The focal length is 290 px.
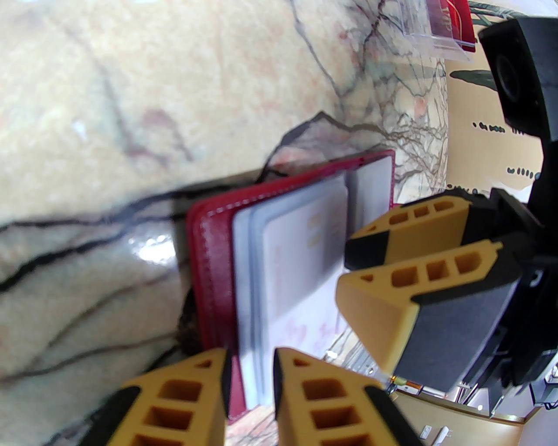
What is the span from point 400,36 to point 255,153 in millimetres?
200

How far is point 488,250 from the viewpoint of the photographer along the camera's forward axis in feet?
0.234

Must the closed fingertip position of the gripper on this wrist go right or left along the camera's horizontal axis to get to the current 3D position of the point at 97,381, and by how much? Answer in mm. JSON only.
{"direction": "left", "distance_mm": 38}

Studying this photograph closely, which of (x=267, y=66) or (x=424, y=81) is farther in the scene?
(x=424, y=81)

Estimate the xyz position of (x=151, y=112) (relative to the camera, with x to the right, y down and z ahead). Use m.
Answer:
(-0.023, -0.023, 0.061)

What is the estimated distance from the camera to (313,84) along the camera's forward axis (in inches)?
4.08

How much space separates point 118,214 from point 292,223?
5.3 cm

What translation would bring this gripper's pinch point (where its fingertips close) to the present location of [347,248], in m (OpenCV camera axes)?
(0.047, -0.030, 0.034)

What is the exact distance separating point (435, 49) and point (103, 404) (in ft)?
1.140

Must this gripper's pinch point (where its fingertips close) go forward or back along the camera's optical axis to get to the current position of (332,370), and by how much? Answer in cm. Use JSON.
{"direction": "back", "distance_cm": 2.3}

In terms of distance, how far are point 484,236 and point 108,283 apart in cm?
14.5

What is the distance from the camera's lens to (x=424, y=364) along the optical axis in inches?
3.03

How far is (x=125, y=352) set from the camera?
0.220 ft

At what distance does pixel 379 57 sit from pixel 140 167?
0.162 m

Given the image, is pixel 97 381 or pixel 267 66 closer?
pixel 97 381

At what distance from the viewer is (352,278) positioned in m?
0.100

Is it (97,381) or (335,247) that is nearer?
(97,381)

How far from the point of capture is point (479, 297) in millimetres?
60

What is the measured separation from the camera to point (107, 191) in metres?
0.058

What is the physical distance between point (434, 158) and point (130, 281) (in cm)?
39.9

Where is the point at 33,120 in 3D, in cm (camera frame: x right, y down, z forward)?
(-4.3, -1.8, 4.2)

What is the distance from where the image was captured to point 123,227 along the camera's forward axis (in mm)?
62

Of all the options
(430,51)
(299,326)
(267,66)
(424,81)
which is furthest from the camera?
(424,81)

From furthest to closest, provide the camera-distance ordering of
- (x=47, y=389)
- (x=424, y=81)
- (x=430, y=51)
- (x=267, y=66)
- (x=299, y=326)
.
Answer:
1. (x=424, y=81)
2. (x=430, y=51)
3. (x=299, y=326)
4. (x=267, y=66)
5. (x=47, y=389)

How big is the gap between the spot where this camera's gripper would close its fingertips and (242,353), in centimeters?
0.3

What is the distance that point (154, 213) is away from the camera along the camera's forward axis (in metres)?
0.068

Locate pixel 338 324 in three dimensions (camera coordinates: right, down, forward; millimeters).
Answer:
(48, 62, 149)
